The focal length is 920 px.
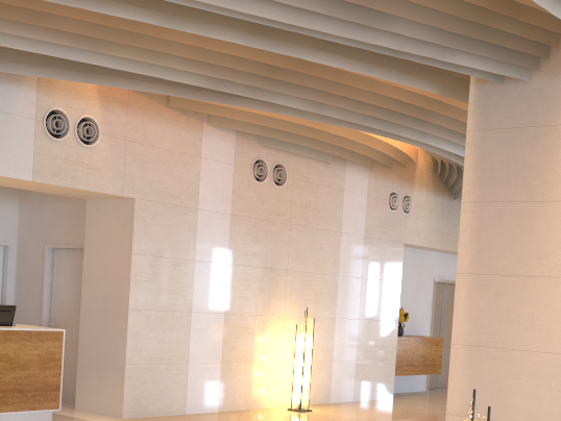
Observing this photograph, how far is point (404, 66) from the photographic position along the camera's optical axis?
8.26 meters

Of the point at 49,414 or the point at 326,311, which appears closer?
the point at 49,414

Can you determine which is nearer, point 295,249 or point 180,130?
point 180,130

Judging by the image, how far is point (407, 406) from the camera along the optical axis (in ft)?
45.8

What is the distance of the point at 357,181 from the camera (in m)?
14.4

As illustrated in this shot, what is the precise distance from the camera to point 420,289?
1670 centimetres

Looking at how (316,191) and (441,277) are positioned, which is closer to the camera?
(316,191)

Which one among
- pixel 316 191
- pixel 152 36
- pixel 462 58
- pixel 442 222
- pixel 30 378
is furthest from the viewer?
pixel 442 222

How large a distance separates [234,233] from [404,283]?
4.98 metres

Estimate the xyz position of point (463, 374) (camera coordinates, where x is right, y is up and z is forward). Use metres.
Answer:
(1.60, -1.43, 7.91)

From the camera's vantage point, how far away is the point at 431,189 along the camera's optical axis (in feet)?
52.5

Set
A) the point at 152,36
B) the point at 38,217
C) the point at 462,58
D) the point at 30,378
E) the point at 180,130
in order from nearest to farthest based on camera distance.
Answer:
the point at 462,58 < the point at 152,36 < the point at 30,378 < the point at 180,130 < the point at 38,217

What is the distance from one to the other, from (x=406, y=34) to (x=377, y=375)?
8.64m

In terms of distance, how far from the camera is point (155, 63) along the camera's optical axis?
8.68 meters

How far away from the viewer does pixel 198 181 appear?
1180 centimetres

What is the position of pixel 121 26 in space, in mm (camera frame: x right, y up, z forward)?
(-1343, 1541, 8242)

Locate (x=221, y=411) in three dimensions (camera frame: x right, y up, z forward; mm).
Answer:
(-784, -2639, 12033)

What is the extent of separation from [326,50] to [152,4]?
1512 millimetres

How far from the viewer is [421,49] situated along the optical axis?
735 cm

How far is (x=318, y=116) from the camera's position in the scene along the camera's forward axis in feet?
33.8

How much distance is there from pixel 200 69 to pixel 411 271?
27.8 feet

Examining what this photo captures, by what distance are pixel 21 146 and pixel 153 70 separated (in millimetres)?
1967

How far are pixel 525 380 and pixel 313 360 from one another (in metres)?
6.23
